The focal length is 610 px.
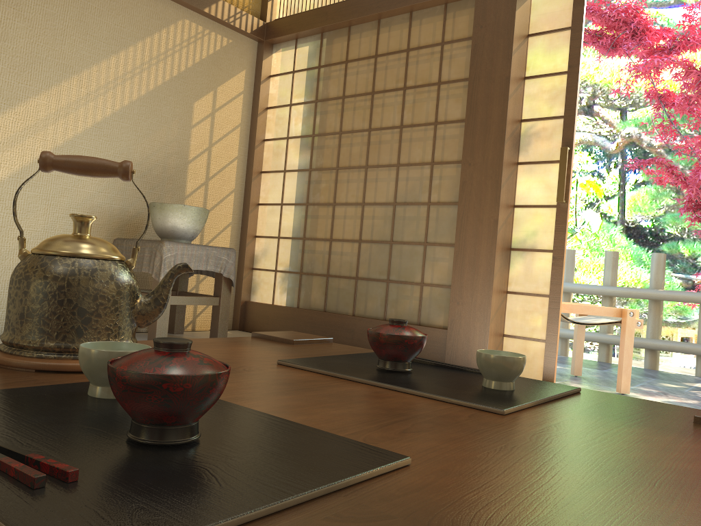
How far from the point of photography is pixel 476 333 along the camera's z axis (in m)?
3.40

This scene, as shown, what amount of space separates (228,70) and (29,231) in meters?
1.87

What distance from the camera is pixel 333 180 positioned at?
4.25 metres

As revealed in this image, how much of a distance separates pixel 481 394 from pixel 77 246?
59 cm

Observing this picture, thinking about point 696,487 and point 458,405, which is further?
point 458,405

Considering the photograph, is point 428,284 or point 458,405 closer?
point 458,405

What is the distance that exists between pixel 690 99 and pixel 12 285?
569 centimetres

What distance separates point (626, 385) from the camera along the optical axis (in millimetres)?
3814

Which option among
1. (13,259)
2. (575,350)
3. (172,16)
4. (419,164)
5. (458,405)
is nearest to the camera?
(458,405)

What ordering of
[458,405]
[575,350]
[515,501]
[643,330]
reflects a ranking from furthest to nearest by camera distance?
1. [643,330]
2. [575,350]
3. [458,405]
4. [515,501]

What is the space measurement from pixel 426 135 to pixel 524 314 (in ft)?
4.13

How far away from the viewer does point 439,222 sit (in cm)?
370

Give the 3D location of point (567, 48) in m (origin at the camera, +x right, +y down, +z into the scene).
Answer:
(1.22, -1.20, 3.39)

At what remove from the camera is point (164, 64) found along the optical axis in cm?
407

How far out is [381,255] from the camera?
155 inches

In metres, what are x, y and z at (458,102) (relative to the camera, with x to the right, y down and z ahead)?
(0.65, -0.97, 3.68)

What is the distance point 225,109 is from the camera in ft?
14.7

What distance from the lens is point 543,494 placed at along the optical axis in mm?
474

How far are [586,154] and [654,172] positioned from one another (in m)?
2.44

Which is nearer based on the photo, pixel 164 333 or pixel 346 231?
pixel 164 333

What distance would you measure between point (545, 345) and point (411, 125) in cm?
158

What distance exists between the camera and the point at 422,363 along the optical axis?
3.63 feet

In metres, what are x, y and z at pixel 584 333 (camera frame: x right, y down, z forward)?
(1.72, 0.52, 4.46)
